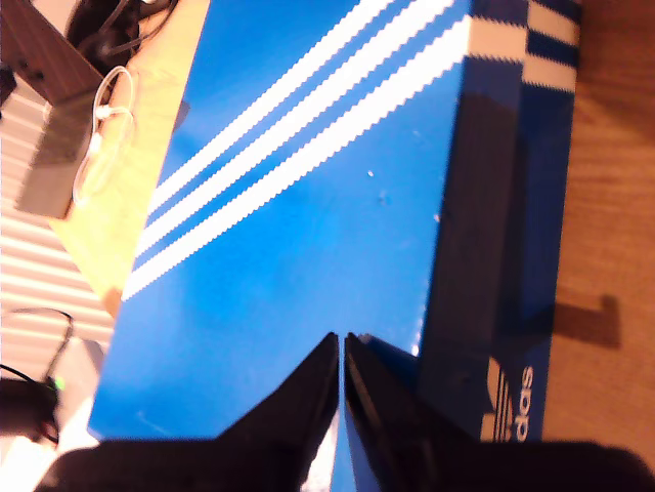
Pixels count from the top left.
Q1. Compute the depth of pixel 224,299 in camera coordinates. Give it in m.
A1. 0.194 m

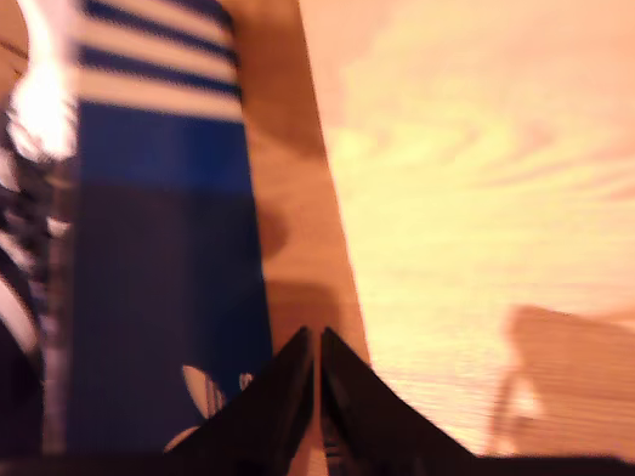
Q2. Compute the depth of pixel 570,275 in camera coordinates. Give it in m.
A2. 0.198 m

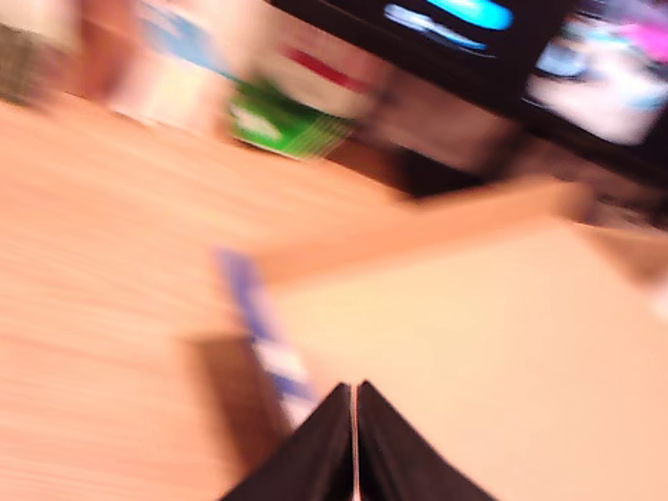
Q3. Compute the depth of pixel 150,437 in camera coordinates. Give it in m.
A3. 0.263 m

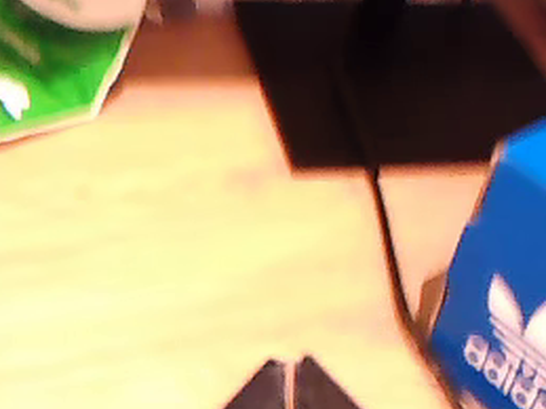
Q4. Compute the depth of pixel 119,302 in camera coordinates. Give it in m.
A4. 0.420 m

